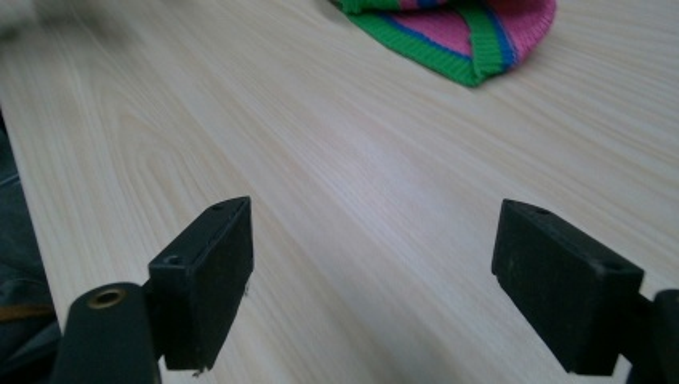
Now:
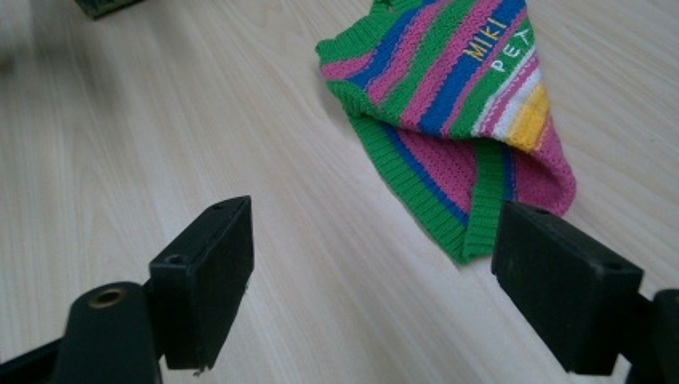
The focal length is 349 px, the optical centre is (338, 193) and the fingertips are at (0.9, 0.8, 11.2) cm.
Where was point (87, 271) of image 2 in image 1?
[121, 164]
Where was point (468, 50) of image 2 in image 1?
out of view
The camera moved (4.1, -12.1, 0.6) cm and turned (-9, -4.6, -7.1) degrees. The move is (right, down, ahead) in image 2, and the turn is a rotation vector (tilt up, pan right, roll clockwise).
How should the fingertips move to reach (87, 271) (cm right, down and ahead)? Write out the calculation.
Same point in image 1: (121, 164)
Lens distortion: small
Without the rotation = (121, 164) rotated by (9, 4.6, 7.1) degrees = (161, 85)
Shift in y = 85 - 271 = -186 px
Pixels from centre = 85 - 193 = -108 px
Depth = (focal length * move down - pixels from centre * move ahead) / shift = (349 * (-12.1) - (-108) * 0.6) / (-186) = (-4222.9 - (-64.8)) / (-186) = -4158.1 / (-186) = 22.4 cm
Right of the camera: about -16.3 cm
Down from the camera: about 5.1 cm
From the fingertips = (right, down, depth) - fingertips = (-16.3, 5.1, 22.4) - (0.9, 0.8, 11.2) = (-17.2, 4.3, 11.2) cm
Is that point where the fingertips would close? no
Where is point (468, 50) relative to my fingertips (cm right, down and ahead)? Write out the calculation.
Same point in image 1: out of view, so can't triangulate
Depth: about 24.0 cm
Right of the camera = (x - centre x) * depth / focal length = (468 - 338) * 24.0 / 349 = 8.9 cm
Down from the camera = (y - centre y) * depth / focal length = (50 - 193) * 24.0 / 349 = -9.8 cm
From the fingertips = (right, down, depth) - fingertips = (8.9, -9.8, 24.0) - (0.9, 0.8, 11.2) = (8.0, -10.6, 12.8) cm
Is that point where the fingertips would close? no
